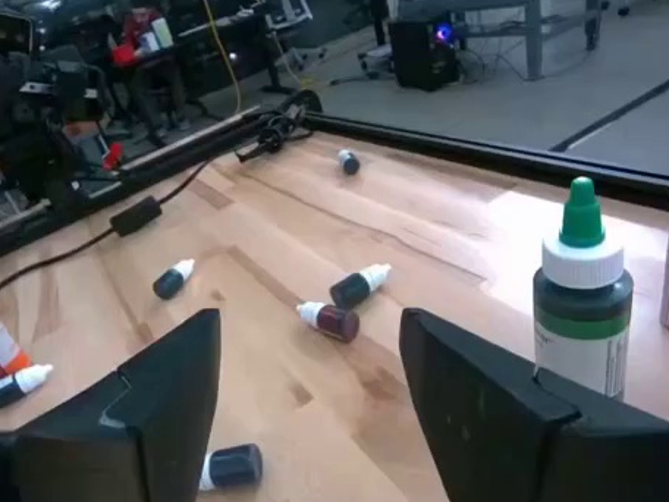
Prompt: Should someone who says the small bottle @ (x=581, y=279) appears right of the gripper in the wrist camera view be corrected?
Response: No

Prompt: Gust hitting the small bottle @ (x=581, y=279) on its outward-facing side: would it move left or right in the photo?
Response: Left

